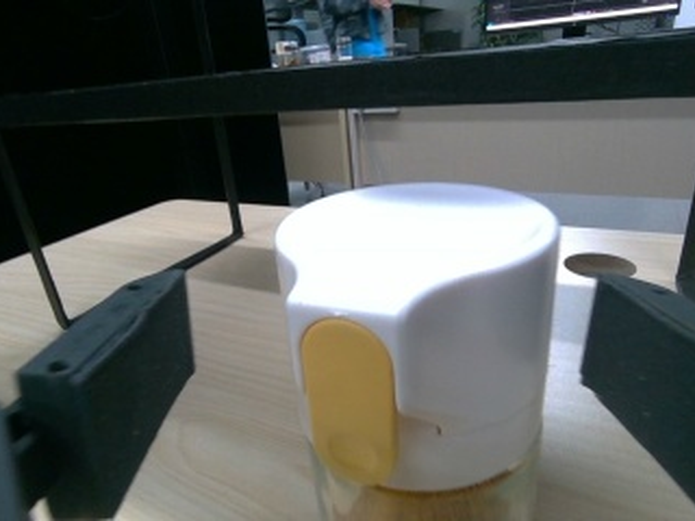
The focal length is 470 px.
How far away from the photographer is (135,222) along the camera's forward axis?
48.0cm

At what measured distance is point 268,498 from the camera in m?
0.161

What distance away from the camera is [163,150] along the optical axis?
1243 mm

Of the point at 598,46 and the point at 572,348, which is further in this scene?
the point at 572,348

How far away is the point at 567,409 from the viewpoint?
186 mm

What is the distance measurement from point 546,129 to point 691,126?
316 mm

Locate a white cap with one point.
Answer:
[420, 315]

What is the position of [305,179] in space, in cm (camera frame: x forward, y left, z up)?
(160.1, 14.4, 27.6)

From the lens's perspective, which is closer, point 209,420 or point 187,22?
point 209,420

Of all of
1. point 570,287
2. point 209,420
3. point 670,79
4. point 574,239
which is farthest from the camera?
point 574,239

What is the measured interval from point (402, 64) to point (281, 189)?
115.8cm

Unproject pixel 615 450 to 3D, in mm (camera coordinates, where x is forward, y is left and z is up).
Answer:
(166, -94, -67)

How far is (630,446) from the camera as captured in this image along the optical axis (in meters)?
0.167

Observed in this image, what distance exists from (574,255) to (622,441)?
17.9 centimetres

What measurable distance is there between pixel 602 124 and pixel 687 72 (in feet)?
4.101

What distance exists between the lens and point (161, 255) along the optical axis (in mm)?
389

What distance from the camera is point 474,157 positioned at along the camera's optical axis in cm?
134.1

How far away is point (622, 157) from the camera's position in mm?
1183
